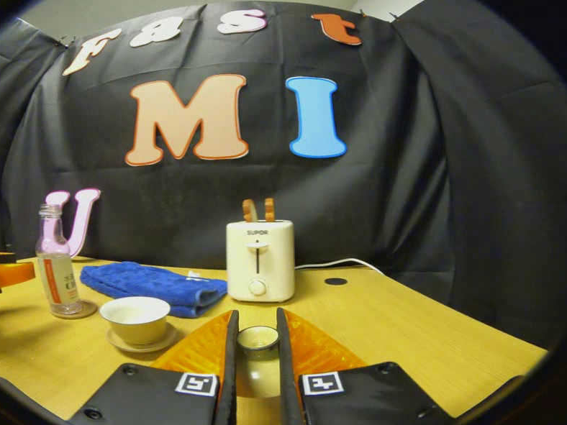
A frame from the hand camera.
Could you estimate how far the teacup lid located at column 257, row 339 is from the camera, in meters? The teacup lid located at column 257, row 339 sits about 0.112 meters away.
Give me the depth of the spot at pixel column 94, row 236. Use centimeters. About 60.8 centimeters from the camera.
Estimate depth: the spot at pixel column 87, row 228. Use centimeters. Close to 59.6 centimeters.
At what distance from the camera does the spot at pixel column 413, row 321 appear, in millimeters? About 276 millimeters from the camera.
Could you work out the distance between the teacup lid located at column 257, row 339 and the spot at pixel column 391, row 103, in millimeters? I get 783 millimeters.
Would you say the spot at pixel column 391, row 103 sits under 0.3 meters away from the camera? nope
